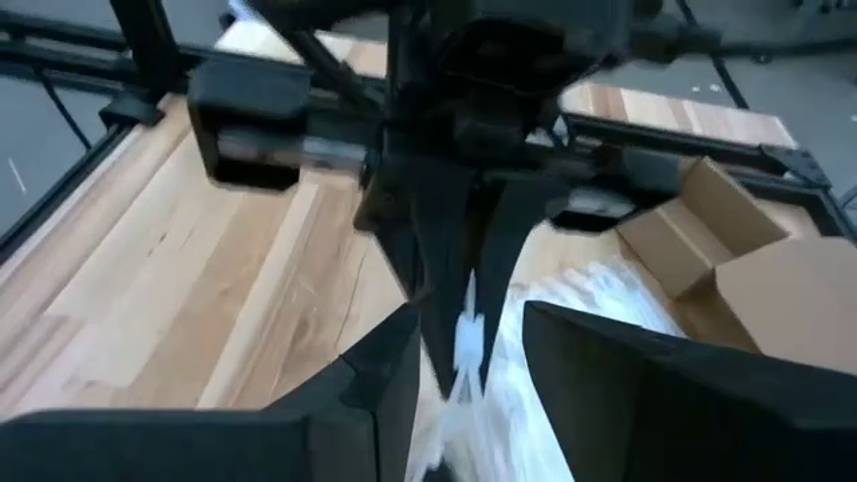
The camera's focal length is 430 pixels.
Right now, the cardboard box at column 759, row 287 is 34cm from the gripper tips.
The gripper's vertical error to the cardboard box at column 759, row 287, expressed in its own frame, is 9cm down.
